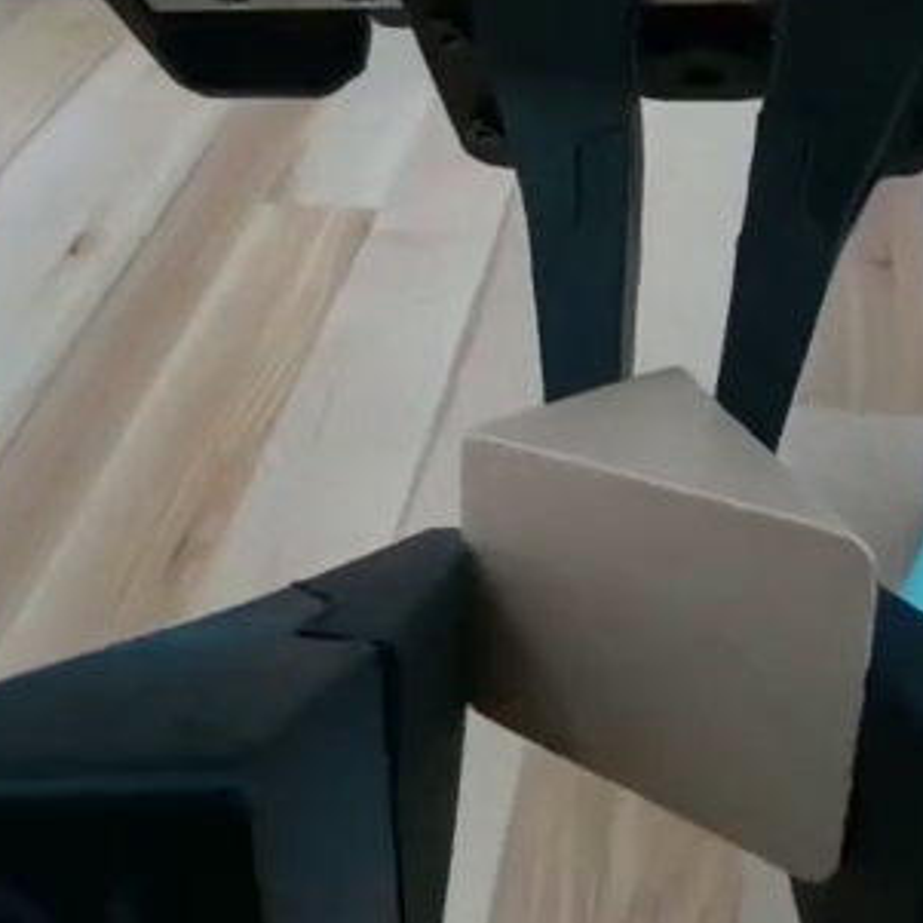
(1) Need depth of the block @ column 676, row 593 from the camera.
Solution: Estimated at 0.081 m.
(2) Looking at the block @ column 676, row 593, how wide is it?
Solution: About 0.038 m across.
